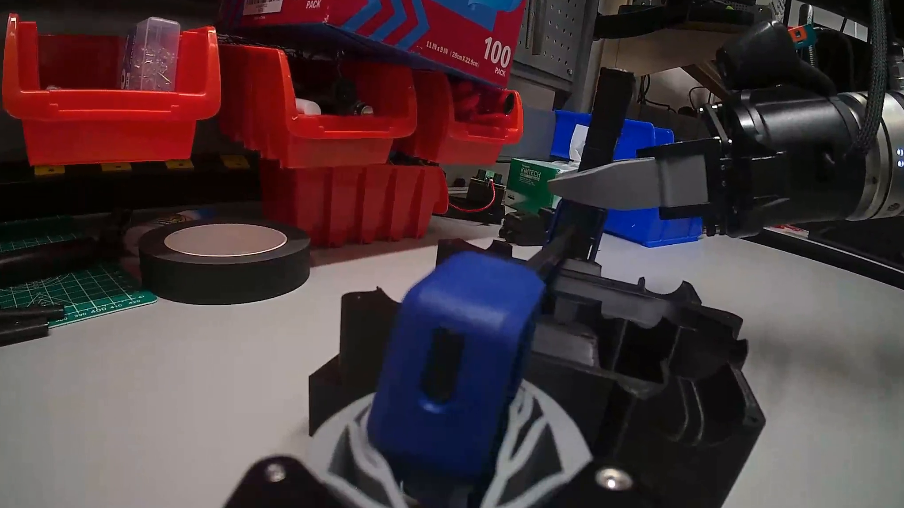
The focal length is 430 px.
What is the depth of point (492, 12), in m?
0.309
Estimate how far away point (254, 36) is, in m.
0.296
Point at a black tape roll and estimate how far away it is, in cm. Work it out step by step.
Pixel: (219, 260)
Opposite edges: (140, 261), (309, 261)
Size in the image = 309 - 140 = 169 px
Real size ≈ 10.2 cm
Distance from the camera = focal length · real size / size in the image = 430 · 10.2 / 169 = 26.0 cm
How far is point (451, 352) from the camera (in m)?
0.082
